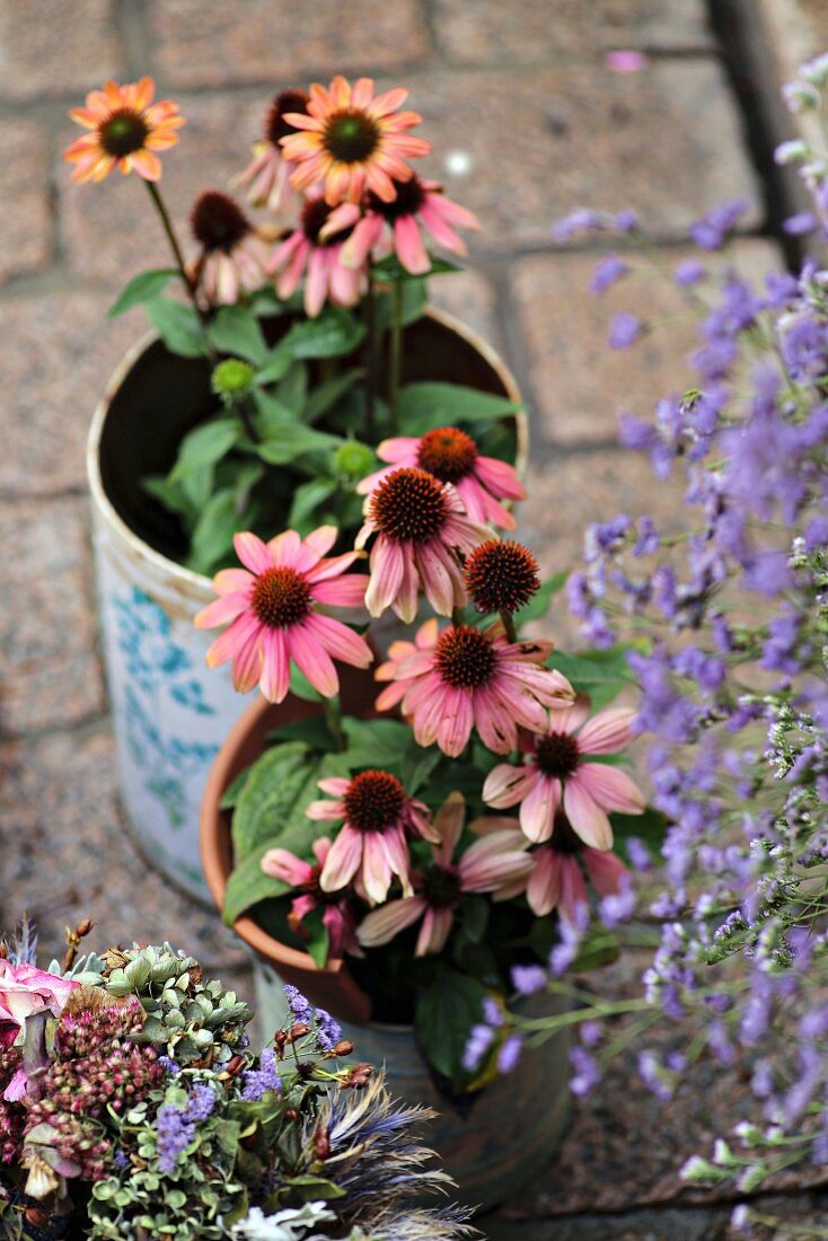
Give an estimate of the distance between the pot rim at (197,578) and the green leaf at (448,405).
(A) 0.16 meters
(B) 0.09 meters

A

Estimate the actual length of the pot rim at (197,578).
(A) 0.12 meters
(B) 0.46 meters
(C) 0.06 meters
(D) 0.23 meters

D

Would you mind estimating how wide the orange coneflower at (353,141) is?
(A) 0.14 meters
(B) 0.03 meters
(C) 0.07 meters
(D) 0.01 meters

C

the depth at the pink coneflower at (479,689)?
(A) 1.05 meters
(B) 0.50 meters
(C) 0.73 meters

A

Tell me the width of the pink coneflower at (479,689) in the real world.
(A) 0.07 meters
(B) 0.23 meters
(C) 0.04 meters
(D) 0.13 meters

A

